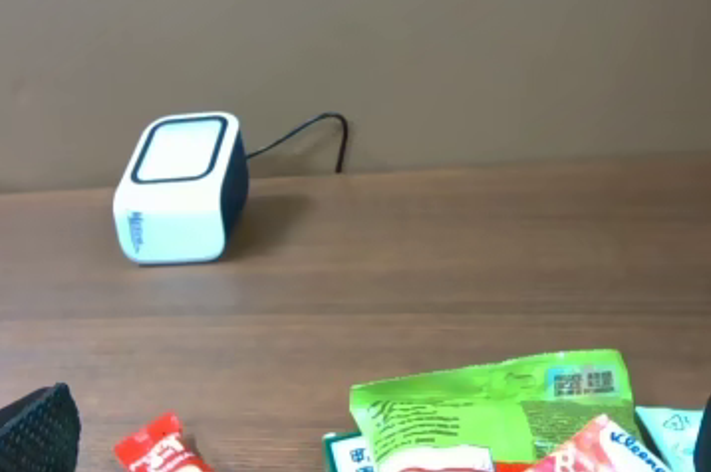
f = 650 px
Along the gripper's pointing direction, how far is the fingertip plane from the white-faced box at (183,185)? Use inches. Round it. 15 in in the pointing direction.
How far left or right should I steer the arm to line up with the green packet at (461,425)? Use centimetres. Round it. Close to 3 cm right.
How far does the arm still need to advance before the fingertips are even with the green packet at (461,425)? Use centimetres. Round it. Around 14 cm to go.
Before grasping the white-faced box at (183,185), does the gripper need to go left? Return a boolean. True
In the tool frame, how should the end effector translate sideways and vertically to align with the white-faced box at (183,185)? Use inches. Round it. It's 6 in left and 5 in down in the gripper's frame.
